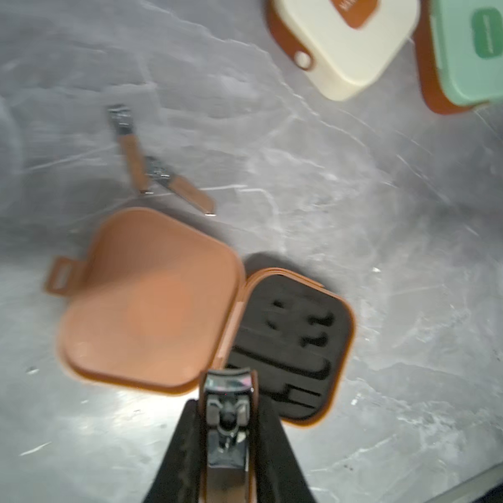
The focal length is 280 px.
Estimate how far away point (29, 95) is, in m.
0.19
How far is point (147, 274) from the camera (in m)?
0.20
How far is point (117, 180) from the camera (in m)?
0.20
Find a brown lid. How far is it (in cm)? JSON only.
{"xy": [154, 289], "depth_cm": 19.8}
